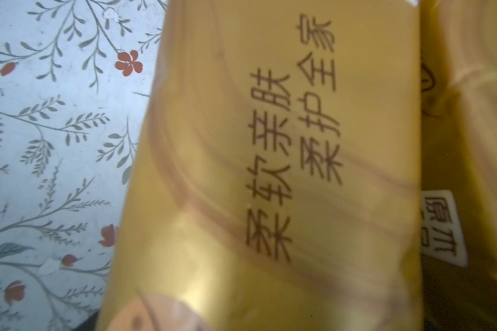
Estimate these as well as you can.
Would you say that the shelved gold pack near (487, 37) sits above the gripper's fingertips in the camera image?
yes
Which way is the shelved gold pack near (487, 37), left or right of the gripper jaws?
right
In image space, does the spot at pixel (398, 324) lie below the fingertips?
yes
